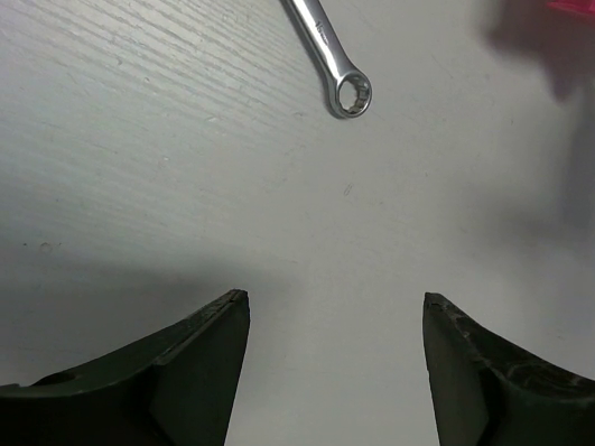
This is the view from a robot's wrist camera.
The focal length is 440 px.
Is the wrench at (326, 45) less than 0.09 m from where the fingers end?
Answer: nope
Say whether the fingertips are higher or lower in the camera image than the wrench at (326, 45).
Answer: lower
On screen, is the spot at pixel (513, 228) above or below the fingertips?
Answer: above
